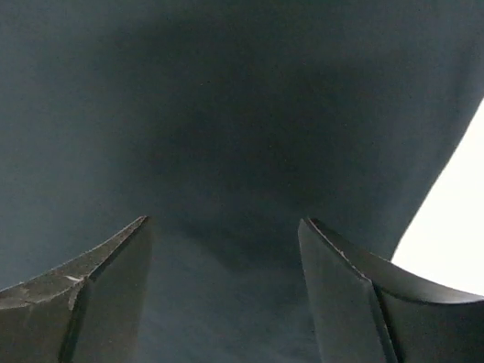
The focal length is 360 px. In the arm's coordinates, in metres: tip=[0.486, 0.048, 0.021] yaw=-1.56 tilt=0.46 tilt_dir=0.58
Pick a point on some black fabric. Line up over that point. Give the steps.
Black fabric: pixel (207, 84)
Going straight down, the gripper lands at: (239, 195)
Error right in the image ≈ -0.012 m
Error up in the image ≈ 0.052 m
Image right, in the arm's axes = (cos(yaw), sin(yaw)) = (cos(-1.56), sin(-1.56)) = (0.011, -1.000)
Image up, in the arm's axes = (-sin(yaw), cos(yaw)) = (1.000, 0.011)
Move = error right × image right + error up × image up = -0.012 × (0.011, -1.000) + 0.052 × (1.000, 0.011) = (0.052, 0.013) m
Goal = tip + move = (0.486, 0.048) + (0.052, 0.013) = (0.538, 0.061) m
Distance to move = √(0.052² + 0.013²) = 0.054 m
Lined up to begin with (within 0.02 m)? 0.054 ≥ 0.02, so no
